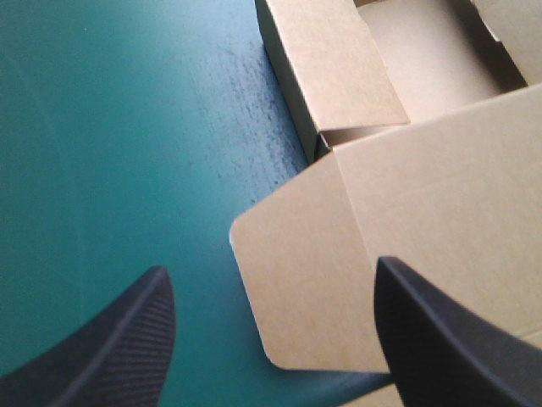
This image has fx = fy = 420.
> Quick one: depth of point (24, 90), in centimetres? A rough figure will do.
It's 48 cm away.
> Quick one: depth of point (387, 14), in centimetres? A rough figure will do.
It's 48 cm away.
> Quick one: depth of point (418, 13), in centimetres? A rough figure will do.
It's 47 cm away.
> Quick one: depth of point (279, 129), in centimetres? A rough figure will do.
It's 44 cm away.
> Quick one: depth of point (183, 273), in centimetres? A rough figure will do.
It's 39 cm away.
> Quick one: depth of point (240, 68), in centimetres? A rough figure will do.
It's 47 cm away.
